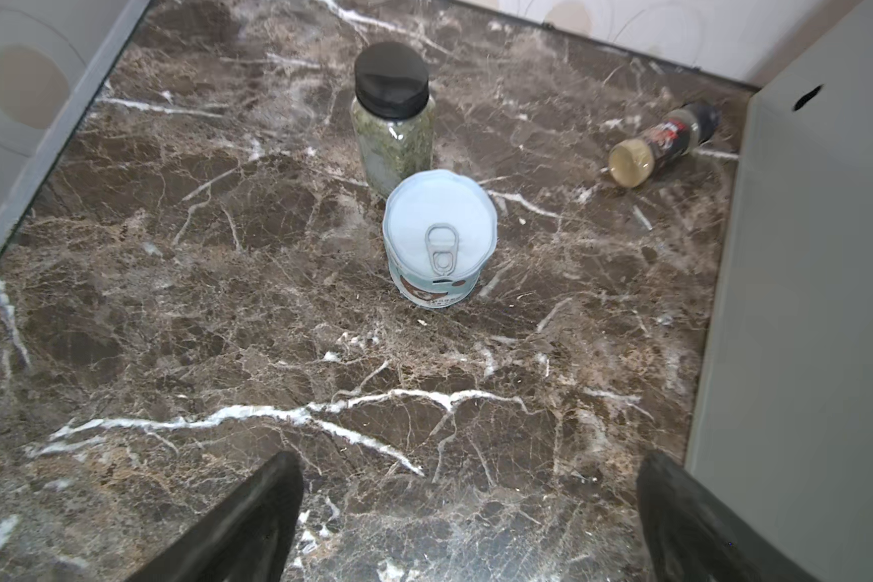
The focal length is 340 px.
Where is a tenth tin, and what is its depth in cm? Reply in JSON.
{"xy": [439, 240], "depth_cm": 21.7}
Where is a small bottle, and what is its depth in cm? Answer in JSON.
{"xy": [664, 142], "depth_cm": 30.1}
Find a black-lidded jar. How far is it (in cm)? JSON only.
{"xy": [392, 119], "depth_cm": 19.8}
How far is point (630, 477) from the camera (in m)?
0.25
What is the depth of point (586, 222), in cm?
30.9
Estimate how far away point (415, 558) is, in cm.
21.8
